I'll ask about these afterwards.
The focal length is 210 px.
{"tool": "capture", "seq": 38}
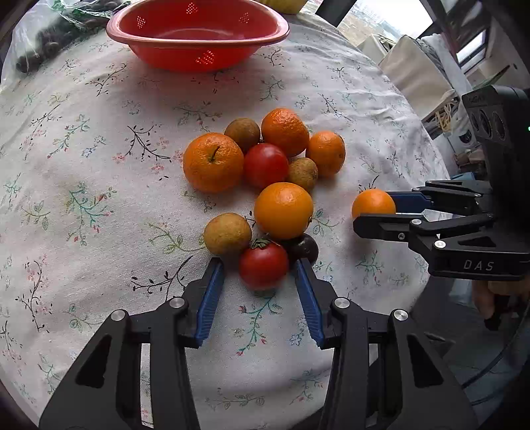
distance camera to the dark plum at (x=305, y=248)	12.7 cm
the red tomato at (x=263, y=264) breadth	3.1 cm
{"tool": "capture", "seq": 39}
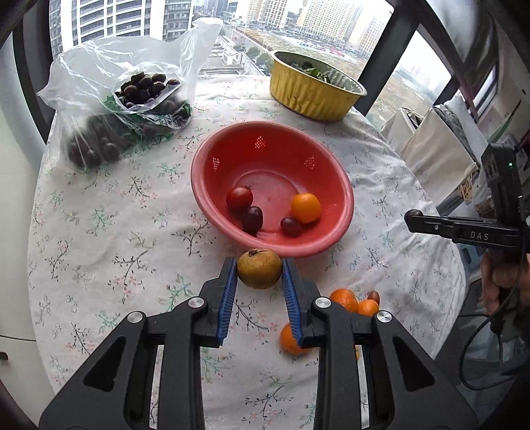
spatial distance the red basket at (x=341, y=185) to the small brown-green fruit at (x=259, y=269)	18.6 cm
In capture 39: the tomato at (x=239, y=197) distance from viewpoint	23.6 cm
